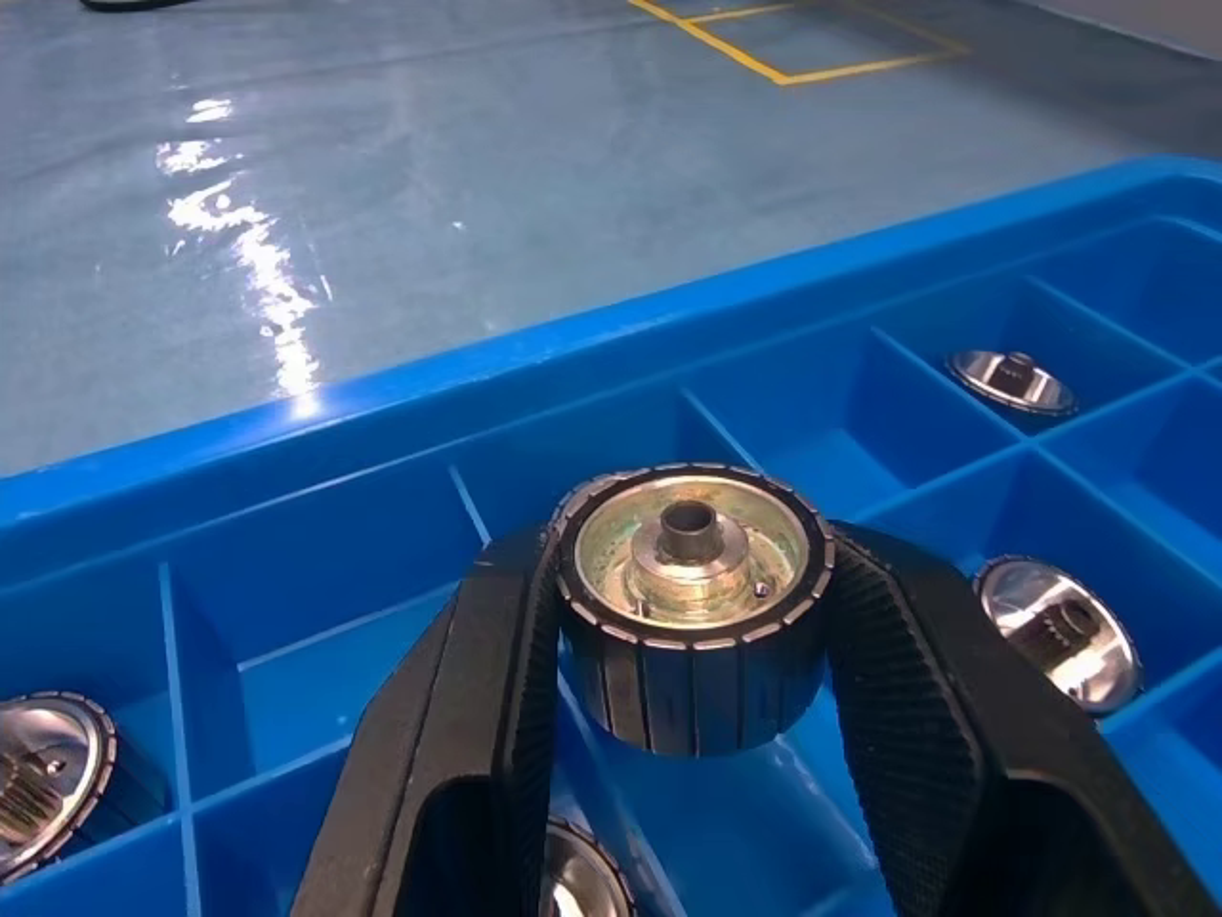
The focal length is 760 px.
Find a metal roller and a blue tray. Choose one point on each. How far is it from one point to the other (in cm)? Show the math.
Metal roller: pixel (694, 564), depth: about 8.6 cm
Blue tray: pixel (226, 577), depth: about 14.4 cm
Offset in the image plane: about 8.2 cm
Depth offset = 14.4 - 8.6 = 5.8 cm
Distance = sqrt(offset in the image plane^2 + depth offset^2) = sqrt(8.2^2 + 5.8^2) = 10.0 cm
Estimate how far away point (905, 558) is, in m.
0.080
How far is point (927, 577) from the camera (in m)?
0.076
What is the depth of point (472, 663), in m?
0.067
